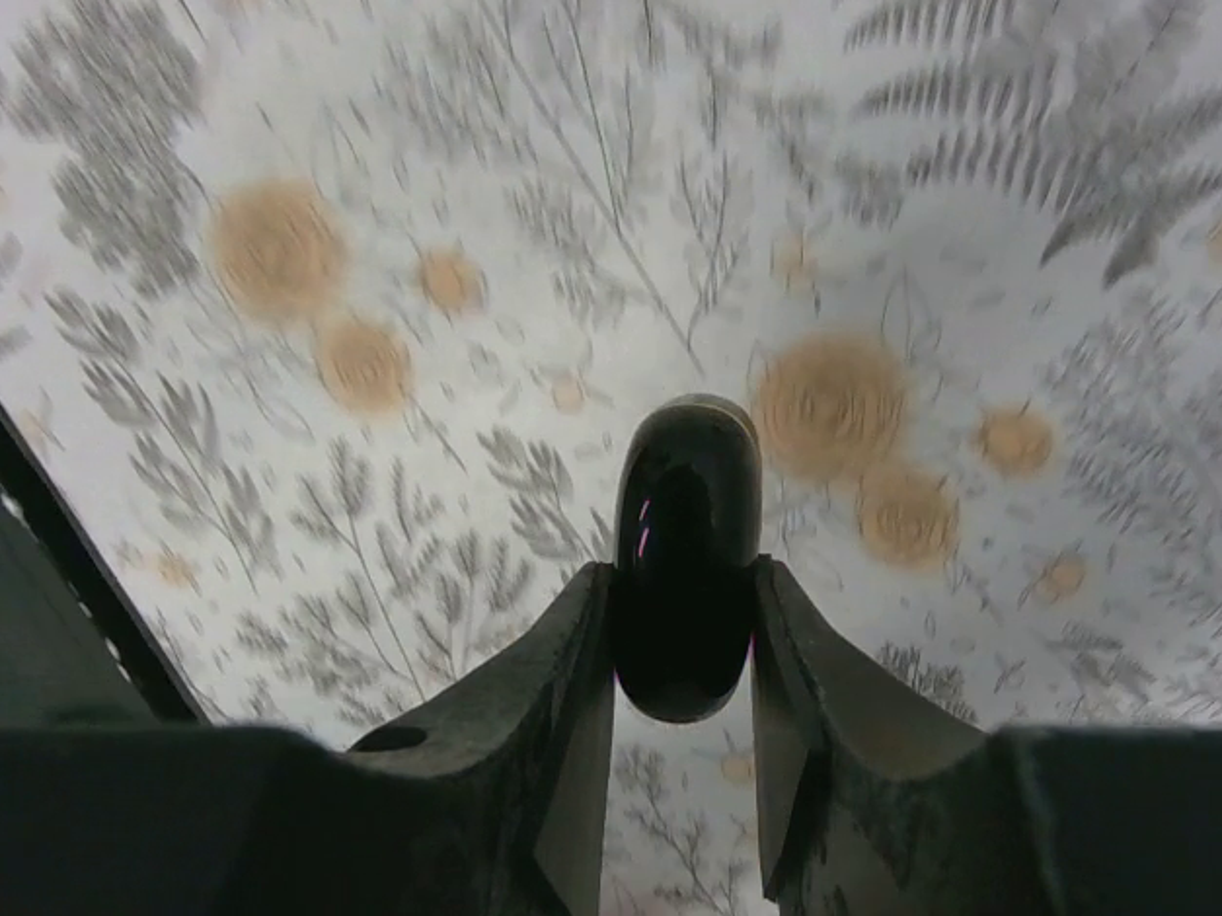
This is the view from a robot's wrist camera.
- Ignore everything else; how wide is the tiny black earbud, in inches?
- 0.8in
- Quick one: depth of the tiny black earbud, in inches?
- 5.0in
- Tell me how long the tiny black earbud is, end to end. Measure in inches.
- 2.1in
